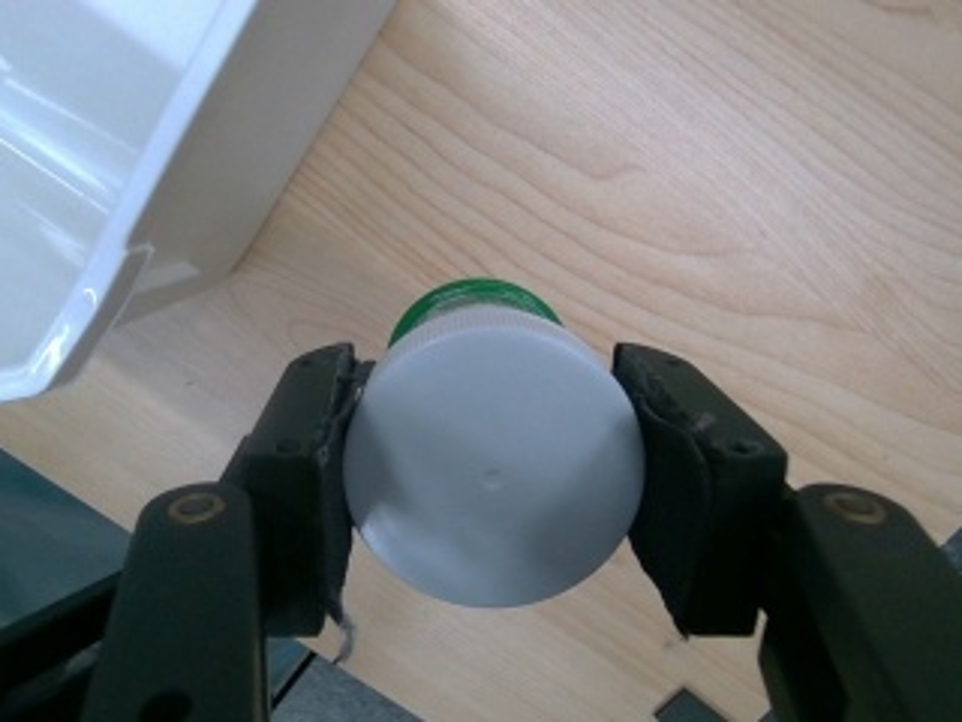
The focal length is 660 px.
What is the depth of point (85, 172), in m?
0.258
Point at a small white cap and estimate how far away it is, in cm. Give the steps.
Pixel: (491, 446)
Edge pixels: (387, 355), (597, 566)
Apparent size = sqrt((597 - 387)**2 + (566 - 355)**2) = 298 px
Physical size ~ 4.0 cm
Depth = focal length * physical size / apparent size = 660 * 4.0 / 298 = 8.9 cm
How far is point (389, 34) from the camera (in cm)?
23.9
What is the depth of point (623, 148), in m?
0.243
